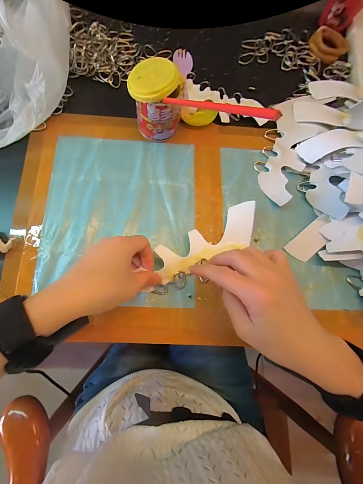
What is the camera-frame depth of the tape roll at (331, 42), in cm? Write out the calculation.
Opposite edges: (314, 31), (340, 57)
Actual size across the view: about 6.5 cm
Size in the image = sqrt((340 - 314)^2 + (57 - 31)^2) = 37 px
Focal length: about 220 px
Distance from the camera = focal length * actual size / size in the image = 220 * 6.5 / 37 = 38.6 cm
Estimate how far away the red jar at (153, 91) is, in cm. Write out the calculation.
Opposite edges: (155, 57), (155, 141)
Actual size across the view: about 11.9 cm
Size in the image = 141 - 57 = 84 px
Distance from the camera = focal length * actual size / size in the image = 220 * 11.9 / 84 = 31.2 cm
